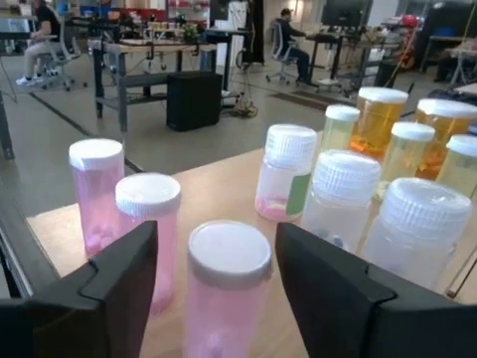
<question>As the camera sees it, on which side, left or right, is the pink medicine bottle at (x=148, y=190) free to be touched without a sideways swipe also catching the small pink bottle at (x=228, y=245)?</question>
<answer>left</answer>
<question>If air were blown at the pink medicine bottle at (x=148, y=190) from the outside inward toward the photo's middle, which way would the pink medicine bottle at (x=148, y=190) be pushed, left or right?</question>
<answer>right</answer>
